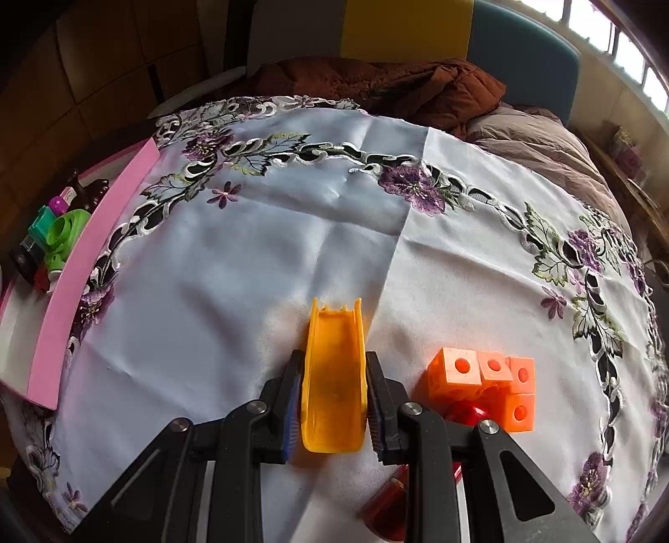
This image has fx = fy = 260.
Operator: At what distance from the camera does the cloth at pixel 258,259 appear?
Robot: It's about 15.1 centimeters away.
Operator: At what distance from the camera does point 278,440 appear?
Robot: It's about 6.9 centimeters away.
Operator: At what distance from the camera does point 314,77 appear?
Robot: It's about 45.6 centimeters away.
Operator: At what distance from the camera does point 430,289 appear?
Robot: It's about 14.5 centimeters away.
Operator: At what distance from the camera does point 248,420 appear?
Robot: It's about 7.1 centimeters away.
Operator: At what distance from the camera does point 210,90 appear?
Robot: It's about 58.5 centimeters away.
